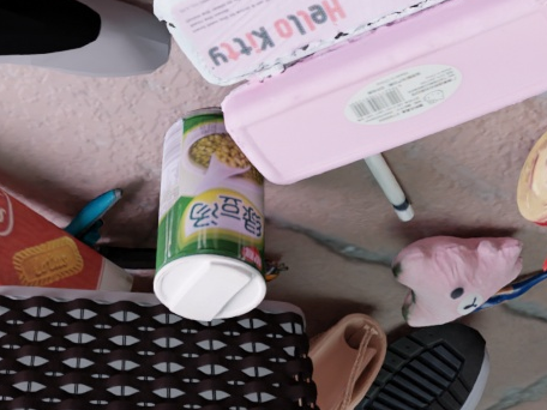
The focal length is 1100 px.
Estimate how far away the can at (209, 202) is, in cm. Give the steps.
Opposite edges: (213, 107), (212, 321)
Actual size ≈ 13.4 cm
Apparent size = √((213 − 212)² + (321 − 107)²) = 214 px
Distance = focal length × actual size / apparent size = 1100 × 13.4 / 214 = 68.9 cm
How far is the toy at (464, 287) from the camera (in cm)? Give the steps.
Opposite edges: (393, 270), (522, 270)
Actual size ≈ 9.4 cm
Apparent size = 522 − 393 = 129 px
Distance = focal length × actual size / apparent size = 1100 × 9.4 / 129 = 80.2 cm
